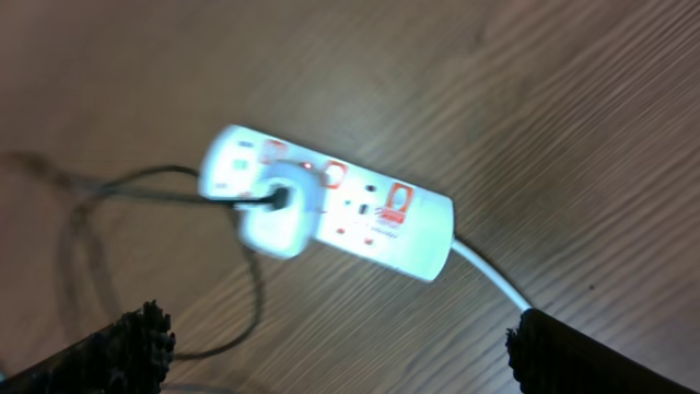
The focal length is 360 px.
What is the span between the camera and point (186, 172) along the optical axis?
0.328 metres

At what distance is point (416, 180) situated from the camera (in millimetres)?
287

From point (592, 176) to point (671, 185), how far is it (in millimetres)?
51

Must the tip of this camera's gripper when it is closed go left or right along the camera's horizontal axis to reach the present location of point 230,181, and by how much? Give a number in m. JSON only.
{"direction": "left", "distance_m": 0.096}

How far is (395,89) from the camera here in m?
0.285

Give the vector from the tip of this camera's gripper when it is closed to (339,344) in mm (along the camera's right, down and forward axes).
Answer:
(-6, 96, 218)

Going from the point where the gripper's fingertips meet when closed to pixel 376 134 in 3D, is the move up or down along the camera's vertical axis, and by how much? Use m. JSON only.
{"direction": "up", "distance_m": 0.085}

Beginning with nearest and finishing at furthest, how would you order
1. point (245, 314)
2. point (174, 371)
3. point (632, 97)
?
1. point (632, 97)
2. point (245, 314)
3. point (174, 371)

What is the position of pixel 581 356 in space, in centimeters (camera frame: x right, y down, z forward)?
(4.7, 3.2, 7.1)

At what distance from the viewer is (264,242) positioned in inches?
10.37

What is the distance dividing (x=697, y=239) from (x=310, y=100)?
30.6cm

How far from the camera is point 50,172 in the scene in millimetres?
361

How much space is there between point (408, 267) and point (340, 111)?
0.137 m

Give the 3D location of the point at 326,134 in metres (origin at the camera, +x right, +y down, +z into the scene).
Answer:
(-0.017, -0.052, 0.299)

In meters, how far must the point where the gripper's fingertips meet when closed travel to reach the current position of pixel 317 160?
0.197

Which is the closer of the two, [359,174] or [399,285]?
[359,174]

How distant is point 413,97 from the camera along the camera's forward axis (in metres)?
0.283

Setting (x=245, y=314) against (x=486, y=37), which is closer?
(x=486, y=37)

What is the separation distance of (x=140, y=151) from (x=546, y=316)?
0.359 m

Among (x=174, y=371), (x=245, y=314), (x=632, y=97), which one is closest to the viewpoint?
(x=632, y=97)

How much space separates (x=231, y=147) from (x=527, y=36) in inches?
9.61

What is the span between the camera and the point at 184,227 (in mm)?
334

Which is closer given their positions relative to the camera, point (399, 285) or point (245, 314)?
point (399, 285)

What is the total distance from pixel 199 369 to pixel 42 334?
191mm

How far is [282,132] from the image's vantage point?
0.307 metres

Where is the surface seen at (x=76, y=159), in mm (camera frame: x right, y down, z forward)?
(-272, -36, 353)

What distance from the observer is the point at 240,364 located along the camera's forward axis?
1.098 ft
